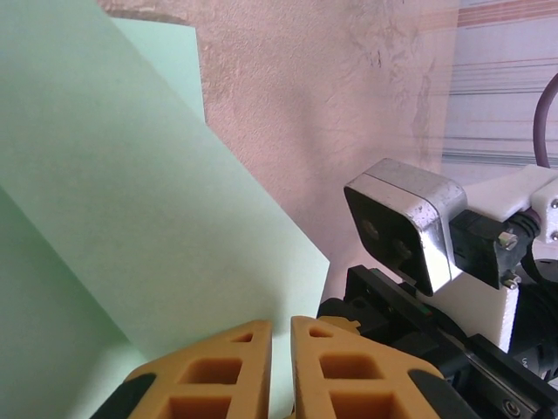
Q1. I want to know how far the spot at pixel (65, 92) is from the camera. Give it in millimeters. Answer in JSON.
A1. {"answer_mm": 61}

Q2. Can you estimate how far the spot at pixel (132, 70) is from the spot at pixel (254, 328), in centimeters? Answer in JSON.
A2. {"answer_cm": 6.3}

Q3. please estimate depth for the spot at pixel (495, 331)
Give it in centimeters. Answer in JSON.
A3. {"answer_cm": 12.7}

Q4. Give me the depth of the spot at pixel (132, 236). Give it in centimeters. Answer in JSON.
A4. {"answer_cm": 7.2}

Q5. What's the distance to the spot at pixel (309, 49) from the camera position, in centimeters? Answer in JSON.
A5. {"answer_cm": 15.4}

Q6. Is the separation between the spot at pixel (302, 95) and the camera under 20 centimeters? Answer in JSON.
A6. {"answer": true}

